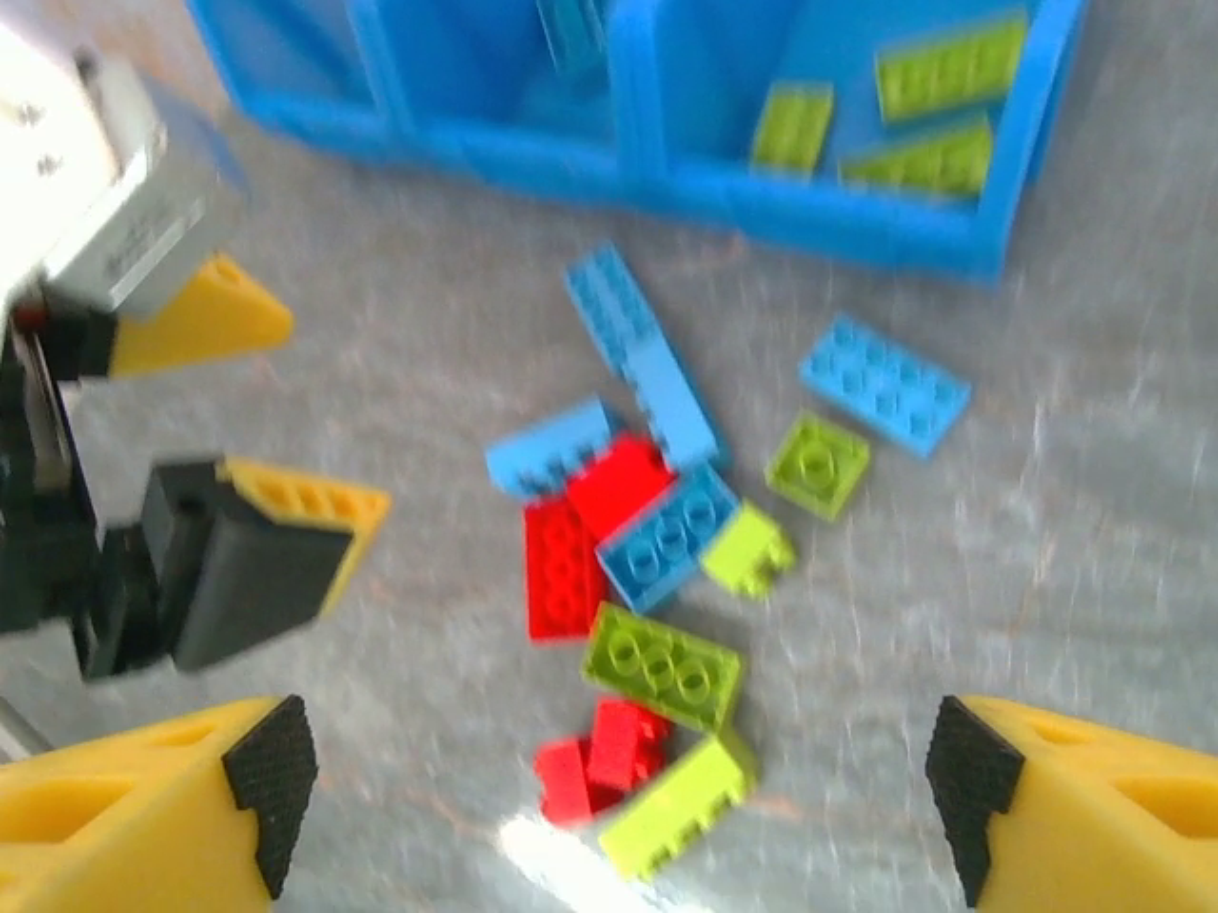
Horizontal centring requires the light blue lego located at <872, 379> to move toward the left.
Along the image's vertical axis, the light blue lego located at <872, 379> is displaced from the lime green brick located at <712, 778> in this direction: up.
